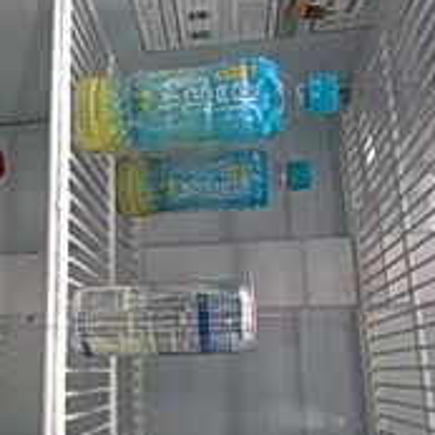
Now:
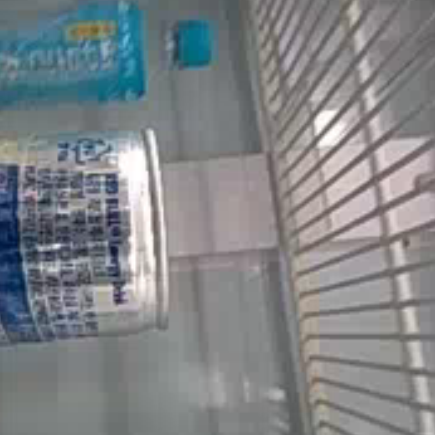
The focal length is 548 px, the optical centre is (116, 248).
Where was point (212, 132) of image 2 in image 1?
[312, 219]
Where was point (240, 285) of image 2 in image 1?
[328, 330]
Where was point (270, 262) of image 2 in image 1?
[350, 315]
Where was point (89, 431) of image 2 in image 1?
[215, 421]
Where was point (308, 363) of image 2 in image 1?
[374, 387]
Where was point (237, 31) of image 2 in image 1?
[334, 148]
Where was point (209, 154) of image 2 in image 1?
[310, 235]
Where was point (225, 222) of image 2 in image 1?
[318, 285]
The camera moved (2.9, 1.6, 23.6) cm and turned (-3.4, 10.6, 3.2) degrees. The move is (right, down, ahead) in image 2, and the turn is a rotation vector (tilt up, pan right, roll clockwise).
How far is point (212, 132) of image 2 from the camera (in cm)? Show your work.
Same point in image 1: (312, 219)
Lens distortion: small
Corrected for the turn = (312, 219) rotated by (3.4, -10.6, -3.2) degrees = (202, 181)
Shift in y = 181 - 132 = 49 px
Pixels from centre = 181 - 248 = -67 px
Depth = (focal length * move down - pixels from centre * move ahead) / shift = (548 * 1.6 - (-67) * 23.6) / 49 = (876.8 - (-1581.2)) / 49 = 2458 / 49 = 50.2 cm
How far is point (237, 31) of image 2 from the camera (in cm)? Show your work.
Same point in image 1: (334, 148)
Lens distortion: small
Corrected for the turn = (334, 148) rotated by (3.4, -10.6, -3.2) degrees = (219, 111)
Shift in y = 111 - 31 = 80 px
Pixels from centre = 111 - 248 = -137 px
Depth = (focal length * move down - pixels from centre * move ahead) / shift = (548 * 1.6 - (-137) * 23.6) / 80 = (876.8 - (-3233.2)) / 80 = 4110 / 80 = 51.4 cm
